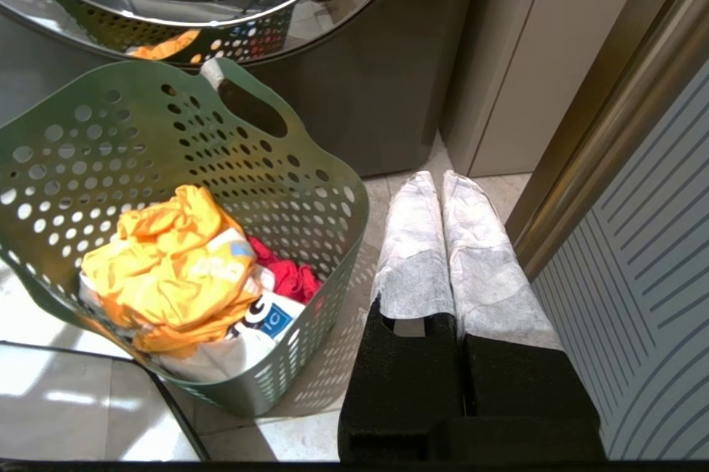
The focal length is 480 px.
- In this image, is the yellow garment @ (173, 292) narrower than 0.099 meters?
= no
- The laundry basket @ (137, 134) — depth? Report lengths in metres. Round it. Just the number.
= 0.65
- how far is the laundry basket @ (137, 134) from the yellow garment @ (173, 292) in real life
Report lengths in metres. Round it. Just the number.
= 0.22
